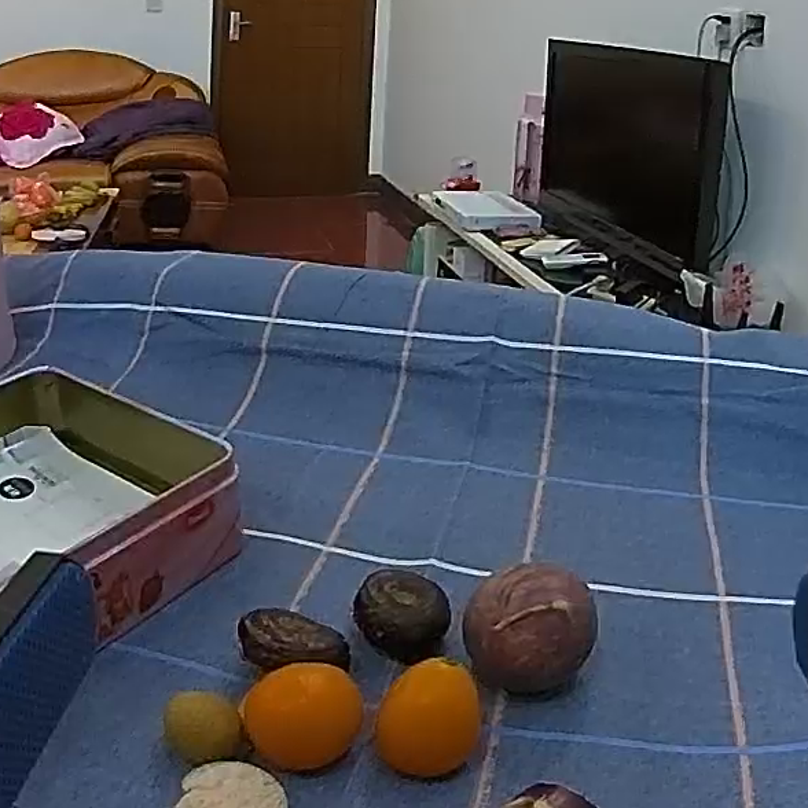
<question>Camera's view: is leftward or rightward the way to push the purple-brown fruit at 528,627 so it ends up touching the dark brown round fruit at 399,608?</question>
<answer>leftward</answer>
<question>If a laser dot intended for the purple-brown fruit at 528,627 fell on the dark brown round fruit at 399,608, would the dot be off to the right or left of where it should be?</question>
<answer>left</answer>
